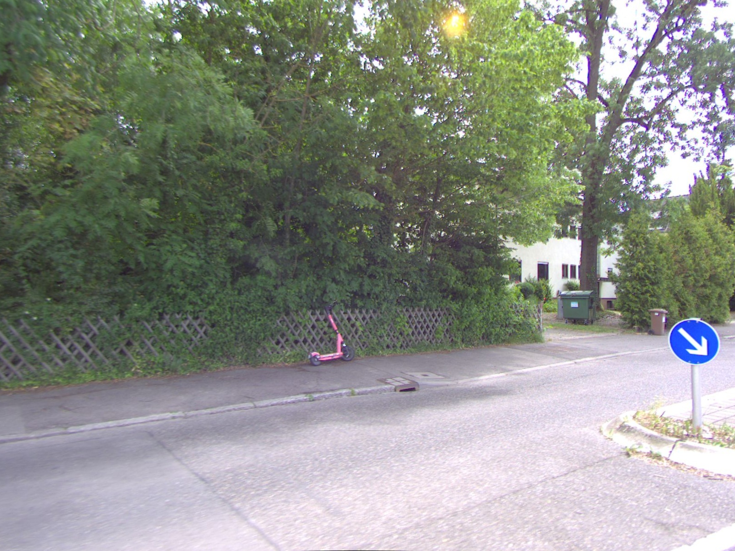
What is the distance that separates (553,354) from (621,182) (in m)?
13.1

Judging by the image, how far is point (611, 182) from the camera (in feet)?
67.0

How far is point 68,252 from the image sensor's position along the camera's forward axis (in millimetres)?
7092

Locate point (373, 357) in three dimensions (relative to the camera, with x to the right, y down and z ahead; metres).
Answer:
(0.13, 1.68, 9.66)

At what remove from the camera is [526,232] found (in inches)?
418

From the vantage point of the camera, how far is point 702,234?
2191 centimetres

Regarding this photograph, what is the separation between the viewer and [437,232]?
1356cm

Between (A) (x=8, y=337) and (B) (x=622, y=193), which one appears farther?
(B) (x=622, y=193)

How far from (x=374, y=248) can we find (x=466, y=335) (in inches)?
151

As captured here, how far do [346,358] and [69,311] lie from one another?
4946 millimetres

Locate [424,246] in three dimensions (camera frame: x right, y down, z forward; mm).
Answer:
(1537, -763, 12313)

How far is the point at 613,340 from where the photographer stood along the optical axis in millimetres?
13815

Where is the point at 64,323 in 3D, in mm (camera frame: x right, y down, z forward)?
(-4724, 716, 6952)

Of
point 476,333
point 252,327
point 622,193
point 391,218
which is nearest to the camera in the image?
point 252,327

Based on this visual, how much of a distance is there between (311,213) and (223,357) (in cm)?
318

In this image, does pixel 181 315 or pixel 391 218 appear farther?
pixel 391 218

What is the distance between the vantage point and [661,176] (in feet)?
73.8

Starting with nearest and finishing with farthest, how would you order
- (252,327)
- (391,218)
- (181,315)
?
(181,315), (252,327), (391,218)

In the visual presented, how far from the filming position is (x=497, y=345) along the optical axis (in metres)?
11.9

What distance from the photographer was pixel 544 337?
13756mm

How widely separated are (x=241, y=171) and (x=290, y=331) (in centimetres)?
319

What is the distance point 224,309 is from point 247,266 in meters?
2.95

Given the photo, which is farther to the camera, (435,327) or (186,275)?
(435,327)
